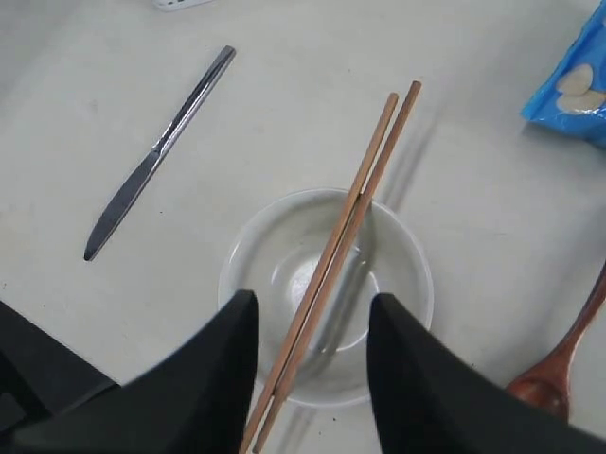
Question: Give me the difference in range between the point at (108,80) and the point at (473,158), the first being farther.
Answer: approx. 3.1 inches

Question: Could you check which is nearer to the camera, the point at (424,351) or the point at (579,207)?
Answer: the point at (424,351)

Question: Could you tell me how far apart the point at (413,334) and the point at (108,80) really are?
Answer: approx. 15.8 inches

Question: Estimate the distance from the camera to the point at (126,282).
Answer: approx. 13.9 inches

Question: Along the viewing direction, how far away is the point at (46,207)?
Answer: approx. 15.2 inches

